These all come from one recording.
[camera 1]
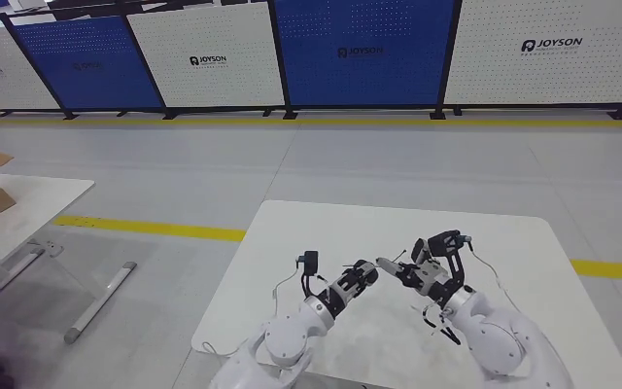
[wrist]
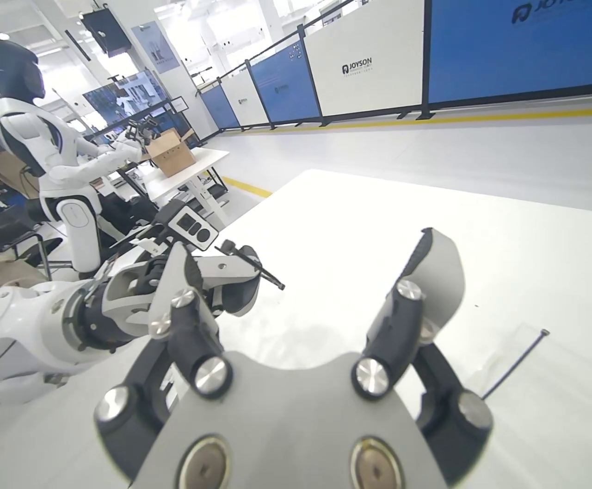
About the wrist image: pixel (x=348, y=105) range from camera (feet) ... 8.4
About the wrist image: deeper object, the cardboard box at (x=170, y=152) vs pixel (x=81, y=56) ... pixel (x=81, y=56)
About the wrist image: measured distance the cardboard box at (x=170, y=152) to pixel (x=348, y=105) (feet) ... 7.1
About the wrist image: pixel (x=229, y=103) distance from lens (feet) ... 13.7
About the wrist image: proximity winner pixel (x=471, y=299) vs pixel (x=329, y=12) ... pixel (x=471, y=299)
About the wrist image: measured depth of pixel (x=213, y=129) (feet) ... 16.3
